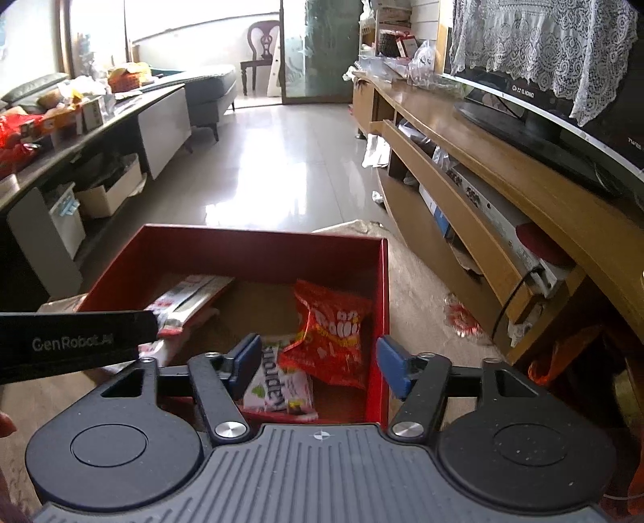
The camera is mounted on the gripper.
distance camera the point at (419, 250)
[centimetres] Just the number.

61.3

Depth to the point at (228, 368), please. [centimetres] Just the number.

9.3

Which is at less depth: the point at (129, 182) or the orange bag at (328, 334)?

orange bag at (328, 334)

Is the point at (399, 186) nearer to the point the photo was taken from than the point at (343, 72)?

yes

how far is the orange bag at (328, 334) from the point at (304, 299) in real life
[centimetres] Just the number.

4.0

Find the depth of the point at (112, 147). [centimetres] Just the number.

76.1

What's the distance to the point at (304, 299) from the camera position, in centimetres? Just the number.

26.1

